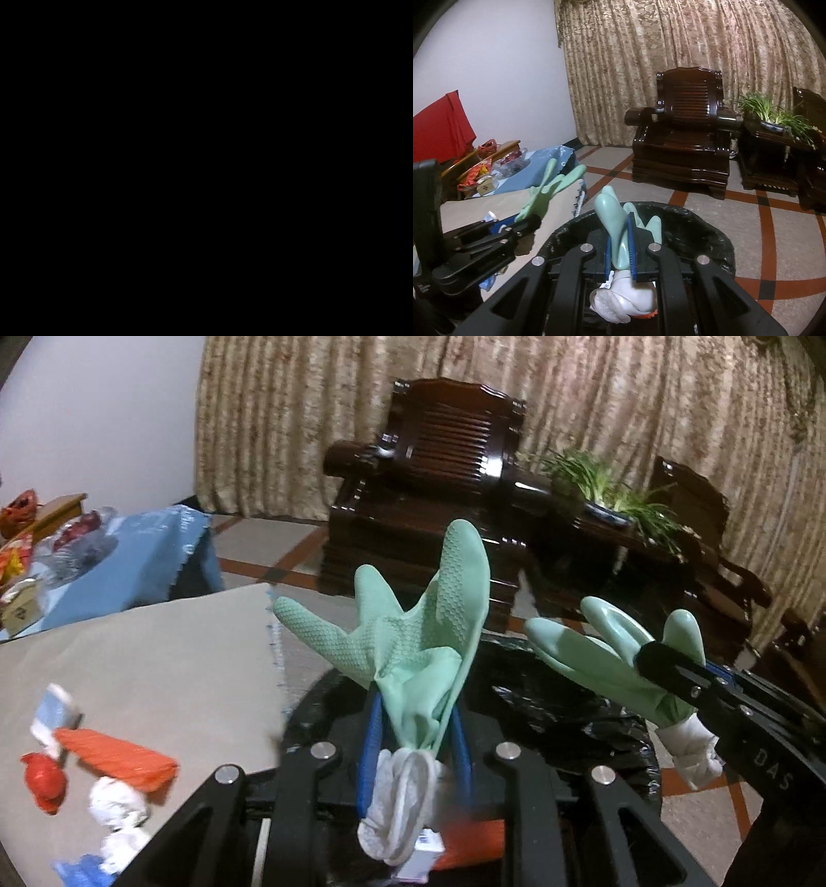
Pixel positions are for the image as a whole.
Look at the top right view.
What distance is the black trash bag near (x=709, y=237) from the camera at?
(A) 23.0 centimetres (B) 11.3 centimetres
A
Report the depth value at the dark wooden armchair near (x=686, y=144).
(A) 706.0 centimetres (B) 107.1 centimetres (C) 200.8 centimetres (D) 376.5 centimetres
B
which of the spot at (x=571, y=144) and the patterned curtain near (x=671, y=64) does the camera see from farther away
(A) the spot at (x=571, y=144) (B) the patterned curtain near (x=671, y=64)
A
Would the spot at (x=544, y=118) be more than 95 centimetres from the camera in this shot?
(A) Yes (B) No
A
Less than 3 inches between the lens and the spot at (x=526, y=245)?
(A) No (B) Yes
A
